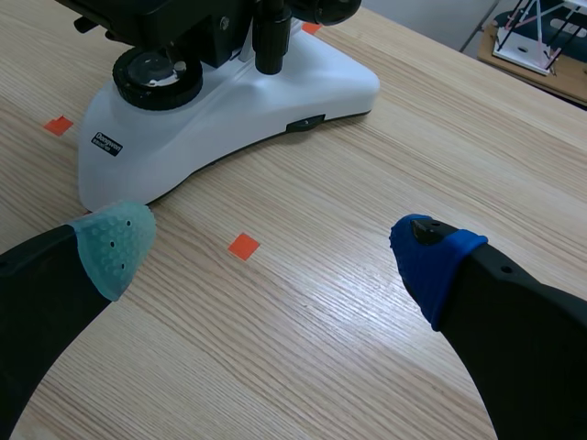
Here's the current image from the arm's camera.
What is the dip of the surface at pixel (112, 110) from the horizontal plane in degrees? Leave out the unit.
32
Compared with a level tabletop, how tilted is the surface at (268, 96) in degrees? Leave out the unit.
40
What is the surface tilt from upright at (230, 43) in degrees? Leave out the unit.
15
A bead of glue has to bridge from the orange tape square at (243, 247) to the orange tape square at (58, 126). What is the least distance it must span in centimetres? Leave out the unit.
20
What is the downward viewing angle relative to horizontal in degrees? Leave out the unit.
61
